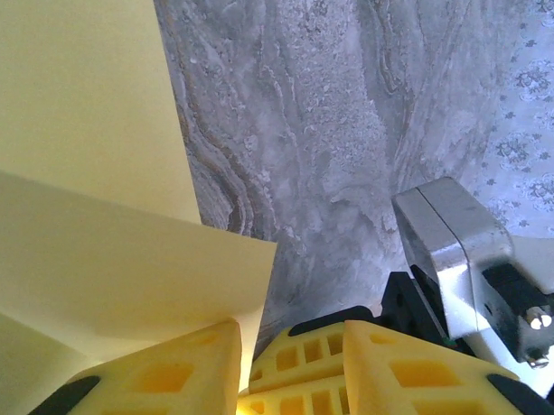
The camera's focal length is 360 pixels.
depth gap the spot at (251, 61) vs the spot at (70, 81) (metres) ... 0.04
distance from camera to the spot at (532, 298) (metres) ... 0.09
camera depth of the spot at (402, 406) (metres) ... 0.05
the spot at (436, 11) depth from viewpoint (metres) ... 0.22
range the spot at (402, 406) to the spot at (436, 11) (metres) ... 0.25
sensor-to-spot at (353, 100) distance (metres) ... 0.17
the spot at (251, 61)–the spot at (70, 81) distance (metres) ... 0.06
